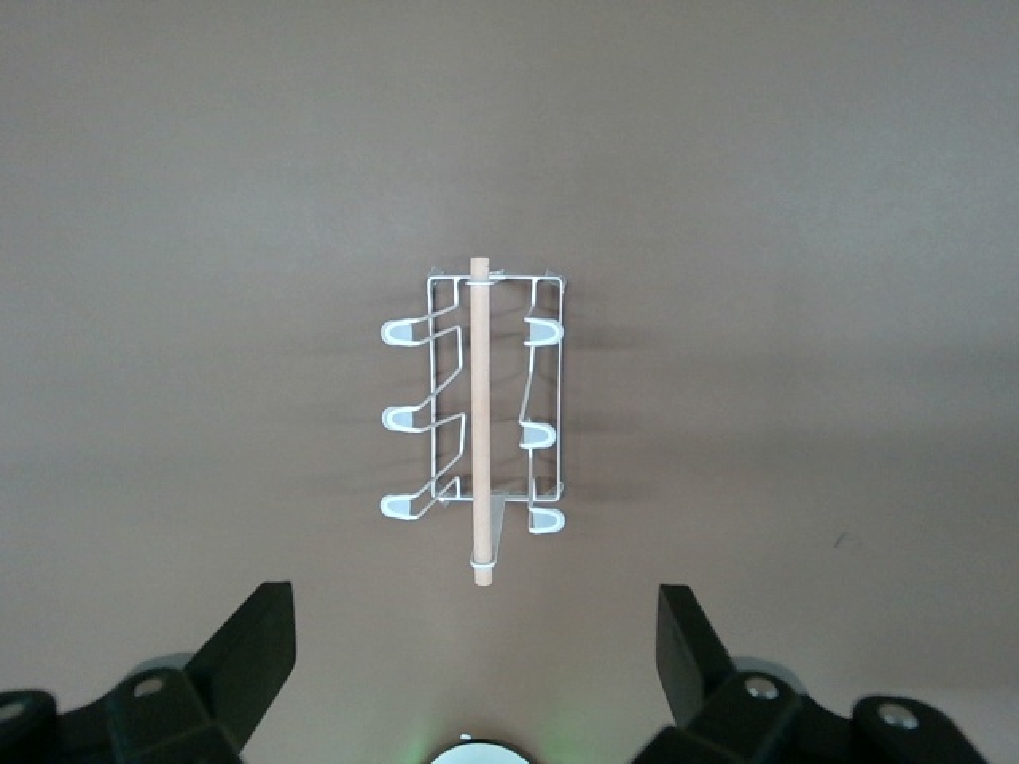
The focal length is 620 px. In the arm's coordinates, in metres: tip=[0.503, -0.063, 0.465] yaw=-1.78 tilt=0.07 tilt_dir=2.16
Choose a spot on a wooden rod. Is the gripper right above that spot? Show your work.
Wooden rod: pixel (480, 263)
Where the gripper would land: (526, 386)
Gap right in the picture ≈ -0.026 m
Gap up in the picture ≈ 0.112 m
Picture right, in the arm's axes = (cos(yaw), sin(yaw)) = (cos(-1.78), sin(-1.78)) = (-0.208, -0.978)
Picture up, in the arm's axes = (-sin(yaw), cos(yaw)) = (0.978, -0.208)
Move = gap right × picture right + gap up × picture up = -0.026 × (-0.208, -0.978) + 0.112 × (0.978, -0.208) = (0.115, 0.002) m
New position = tip + move = (0.503, -0.063) + (0.115, 0.002) = (0.618, -0.061) m
Distance to move = √(0.115² + 0.002²) = 0.115 m
Lined up (within 0.02 m)? 0.115 ≥ 0.02, so no
